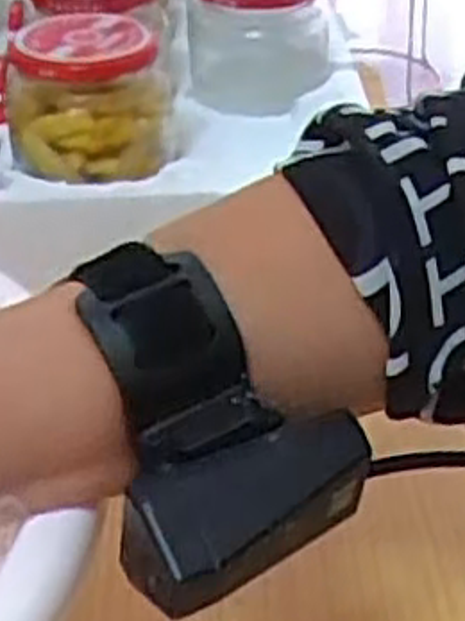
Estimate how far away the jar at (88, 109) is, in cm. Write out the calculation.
Endpoints: (88, 13), (88, 183)
Actual size: about 8.7 cm
Size in pixels = 183 - 13 = 170 px
Focal length: about 1130 px
Distance from the camera = focal length * actual size / size in pixels = 1130 * 8.7 / 170 = 57.8 cm
